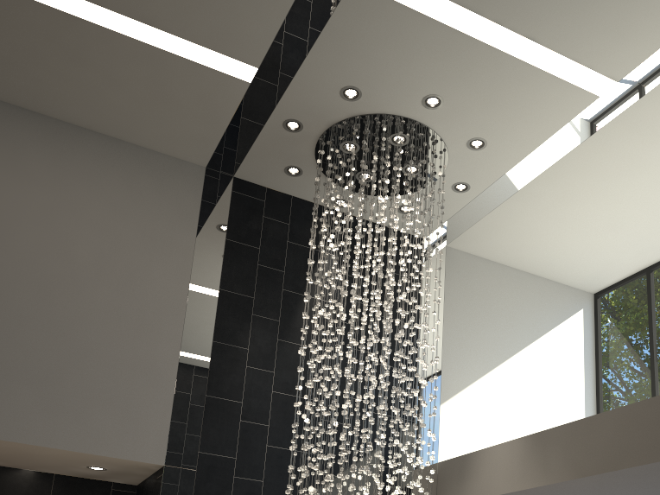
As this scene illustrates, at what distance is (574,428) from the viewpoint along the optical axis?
6037 millimetres

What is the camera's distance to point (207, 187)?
7984mm

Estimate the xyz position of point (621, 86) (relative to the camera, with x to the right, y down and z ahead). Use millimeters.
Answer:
(2410, -1287, 6567)

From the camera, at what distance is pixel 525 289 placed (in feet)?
30.6

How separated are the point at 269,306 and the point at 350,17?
2.85m

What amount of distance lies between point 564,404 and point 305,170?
4.17 metres

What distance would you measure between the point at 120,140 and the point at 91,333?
2031 mm

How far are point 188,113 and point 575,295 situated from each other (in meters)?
5.34

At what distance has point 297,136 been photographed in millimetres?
7499

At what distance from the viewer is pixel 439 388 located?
8.19 metres

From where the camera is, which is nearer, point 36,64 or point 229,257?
point 36,64

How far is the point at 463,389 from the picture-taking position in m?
8.32

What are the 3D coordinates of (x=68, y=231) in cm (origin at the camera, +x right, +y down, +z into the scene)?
(-241, -12, 715)

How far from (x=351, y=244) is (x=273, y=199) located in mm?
978

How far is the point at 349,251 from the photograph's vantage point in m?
7.82

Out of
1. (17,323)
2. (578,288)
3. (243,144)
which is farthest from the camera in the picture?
(578,288)

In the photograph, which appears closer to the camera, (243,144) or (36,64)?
(36,64)

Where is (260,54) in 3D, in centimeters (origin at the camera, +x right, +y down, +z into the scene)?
(-56, -152, 662)

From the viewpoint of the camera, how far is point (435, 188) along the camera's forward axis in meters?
8.05

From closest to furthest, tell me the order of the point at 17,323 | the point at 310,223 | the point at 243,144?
the point at 17,323, the point at 243,144, the point at 310,223

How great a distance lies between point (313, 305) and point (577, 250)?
3280 mm

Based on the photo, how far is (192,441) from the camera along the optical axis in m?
6.76

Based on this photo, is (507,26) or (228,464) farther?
(228,464)
